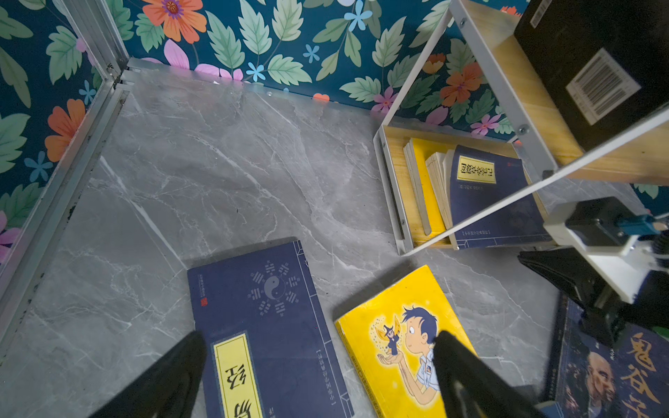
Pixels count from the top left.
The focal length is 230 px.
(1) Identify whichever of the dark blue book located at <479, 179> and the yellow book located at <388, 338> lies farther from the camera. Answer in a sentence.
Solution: Comparing how far the dark blue book located at <479, 179> and the yellow book located at <388, 338> are from the camera, the farther is the dark blue book.
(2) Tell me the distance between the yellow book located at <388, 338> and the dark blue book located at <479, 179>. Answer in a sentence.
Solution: A straight line from the yellow book located at <388, 338> to the dark blue book located at <479, 179> would be 9.6 inches long.
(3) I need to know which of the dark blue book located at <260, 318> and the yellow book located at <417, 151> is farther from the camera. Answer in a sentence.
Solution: Of the dark blue book located at <260, 318> and the yellow book located at <417, 151>, the one with the larger depth is the yellow book.
